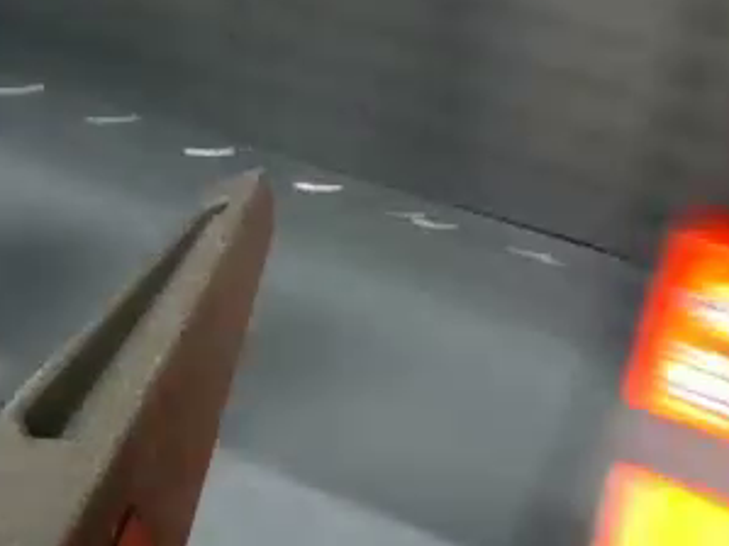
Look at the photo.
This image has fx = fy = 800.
| nearest to cam (point x=376, y=191|point x=696, y=437) | Point x=696, y=437 |
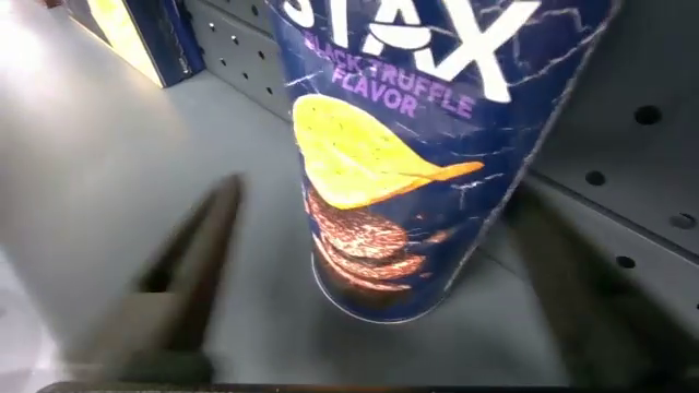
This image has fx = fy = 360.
| nearest to cam (point x=448, y=229|point x=198, y=179) | Point x=448, y=229 |
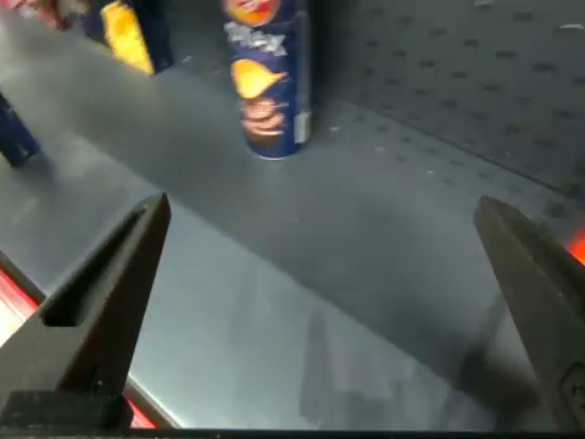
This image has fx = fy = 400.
| nearest to cam (point x=287, y=337|point x=106, y=226) | Point x=287, y=337 |
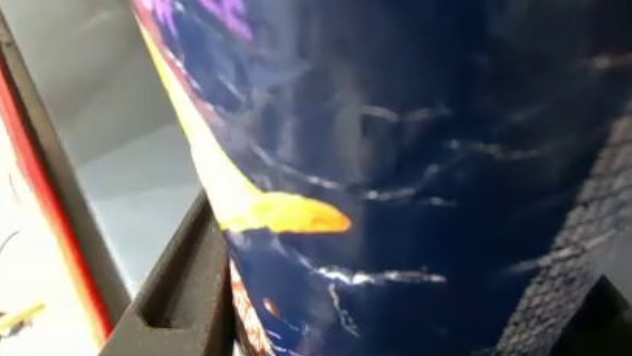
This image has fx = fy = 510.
| nearest to cam (point x=109, y=127|point x=72, y=0) | Point x=109, y=127 |
